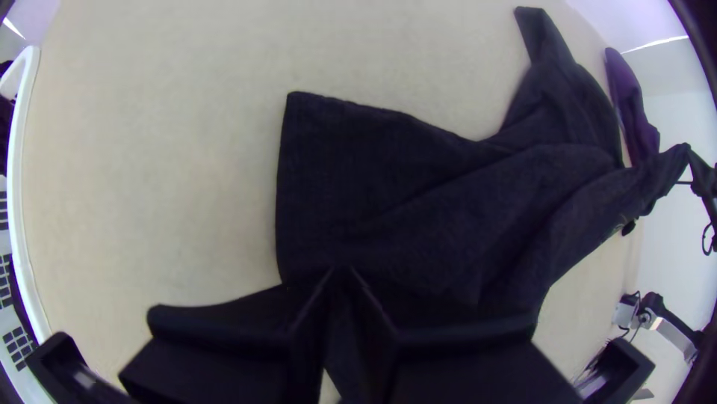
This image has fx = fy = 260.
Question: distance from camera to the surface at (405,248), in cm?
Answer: 13.7 centimeters.

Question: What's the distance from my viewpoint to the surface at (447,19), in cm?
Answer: 15.1 centimeters.

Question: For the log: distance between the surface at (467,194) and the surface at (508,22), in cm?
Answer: 20.4 centimeters.

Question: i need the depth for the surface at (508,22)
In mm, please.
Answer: 168 millimeters.

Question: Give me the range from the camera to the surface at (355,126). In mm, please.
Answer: 139 millimeters.

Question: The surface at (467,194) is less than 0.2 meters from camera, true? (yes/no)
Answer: Yes.

